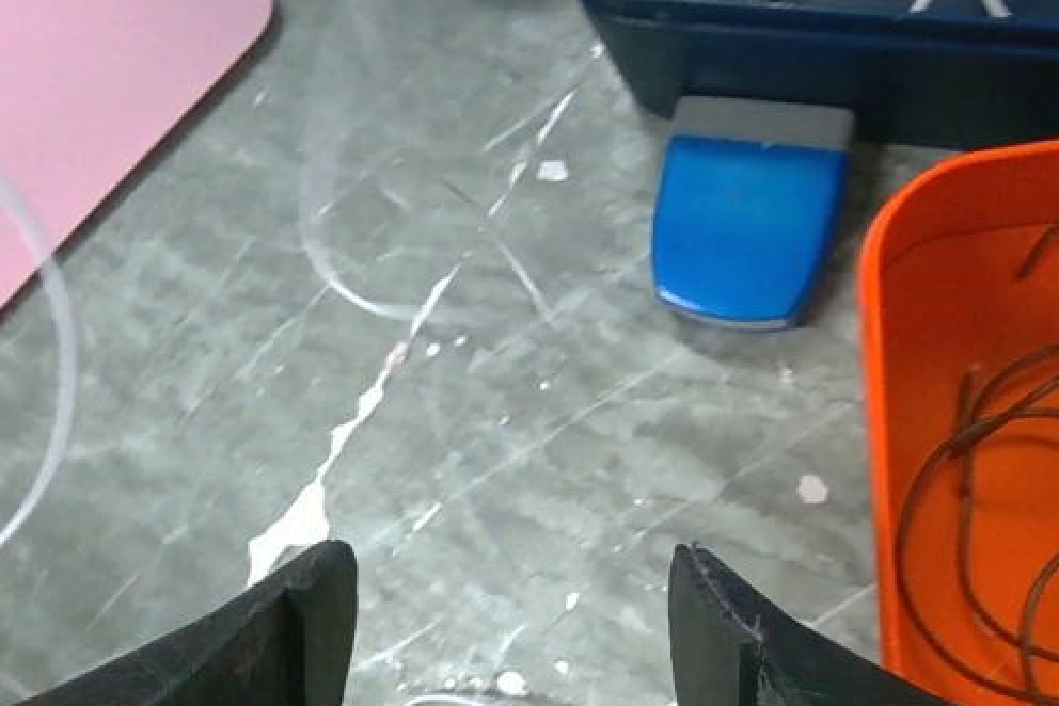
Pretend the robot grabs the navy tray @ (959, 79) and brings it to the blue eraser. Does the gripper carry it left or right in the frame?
left
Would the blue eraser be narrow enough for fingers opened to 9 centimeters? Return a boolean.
true
